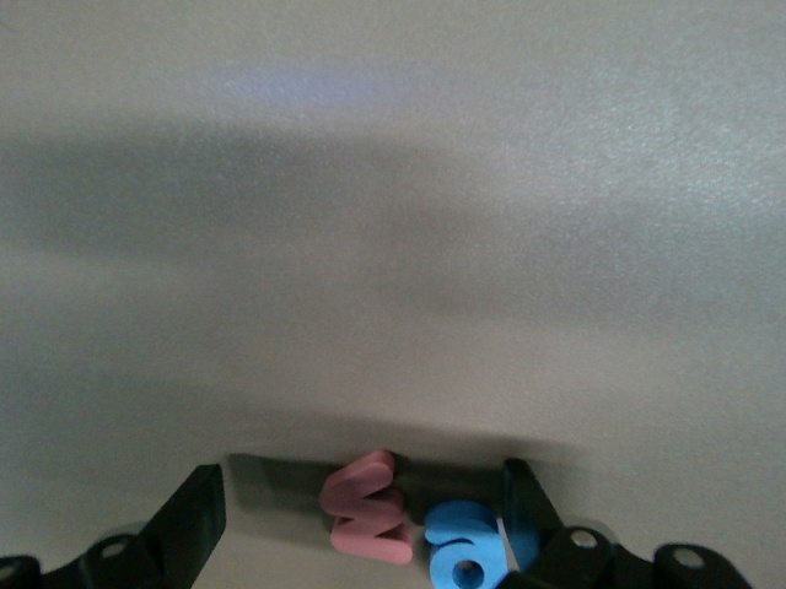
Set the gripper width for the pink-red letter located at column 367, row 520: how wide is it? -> Roughly 2.3 cm.
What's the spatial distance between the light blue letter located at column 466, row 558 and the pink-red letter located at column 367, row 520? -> Around 3.2 cm, point to point.
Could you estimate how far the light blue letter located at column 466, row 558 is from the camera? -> It's 14.3 cm away.
